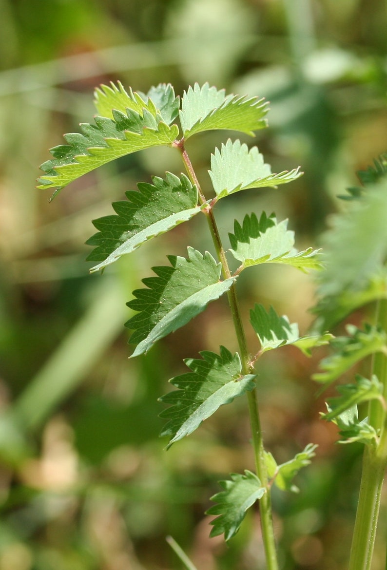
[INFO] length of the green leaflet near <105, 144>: 0.020 m
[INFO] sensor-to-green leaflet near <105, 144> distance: 0.127 m
